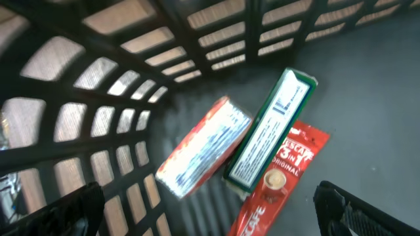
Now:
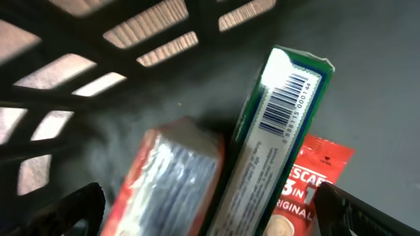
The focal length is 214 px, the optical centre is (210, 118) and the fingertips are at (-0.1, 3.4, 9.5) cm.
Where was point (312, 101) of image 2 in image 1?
[303, 99]
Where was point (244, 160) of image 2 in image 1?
[261, 126]
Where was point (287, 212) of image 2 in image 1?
[283, 169]
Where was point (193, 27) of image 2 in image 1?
[245, 52]
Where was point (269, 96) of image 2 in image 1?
[279, 93]
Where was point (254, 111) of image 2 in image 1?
[271, 100]
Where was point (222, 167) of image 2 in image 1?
[250, 126]
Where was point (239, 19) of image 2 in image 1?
[271, 49]
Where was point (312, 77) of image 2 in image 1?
[304, 86]
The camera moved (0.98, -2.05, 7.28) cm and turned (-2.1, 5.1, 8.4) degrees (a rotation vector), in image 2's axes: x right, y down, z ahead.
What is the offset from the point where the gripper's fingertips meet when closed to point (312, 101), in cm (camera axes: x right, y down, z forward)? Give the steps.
In image 1: (303, 99)
Lens distortion: small
With the camera's turn undone = (303, 99) rotated by (2.1, -5.1, -8.4) degrees = (277, 80)
Parallax in x = 277 - 312 = -35 px
Pixels from centre = 277 - 210 = 67 px
Depth = (focal length * move right - pixels from centre * move ahead) / parallax = (214 * 0.98 - 67 * 7.28) / (-35) = (209.72 - 487.76) / (-35) = -278.04 / (-35) = 7.9 cm
Right of the camera = (x - centre x) * depth / focal length = (312 - 210) * 7.9 / 214 = 3.8 cm
Down from the camera = (y - centre y) * depth / focal length = (101 - 118) * 7.9 / 214 = -0.6 cm
From the fingertips = (right, down, depth) - fingertips = (3.8, -0.6, 7.9) - (-0.1, 3.4, 9.5) = (3.9, -4.0, -1.6) cm
If I closed now, would that point be between the fingertips? no
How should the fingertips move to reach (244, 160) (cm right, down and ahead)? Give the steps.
In image 1: (261, 126)
Lens distortion: small
With the camera's turn undone = (261, 126) rotated by (2.1, -5.1, -8.4) degrees = (241, 112)
Parallax in y = 112 - 160 = -48 px
Pixels from centre = 112 - 118 = -6 px
Depth = (focal length * move down - pixels from centre * move ahead) / parallax = (214 * (-2.05) - (-6) * 7.28) / (-48) = (-438.7 - (-43.68)) / (-48) = -395.02 / (-48) = 8.2 cm
Right of the camera = (x - centre x) * depth / focal length = (244 - 210) * 8.2 / 214 = 1.3 cm
Down from the camera = (y - centre y) * depth / focal length = (160 - 118) * 8.2 / 214 = 1.6 cm
From the fingertips = (right, down, depth) - fingertips = (1.3, 1.6, 8.2) - (-0.1, 3.4, 9.5) = (1.4, -1.8, -1.3) cm
If I closed now, would that point be between the fingertips? no
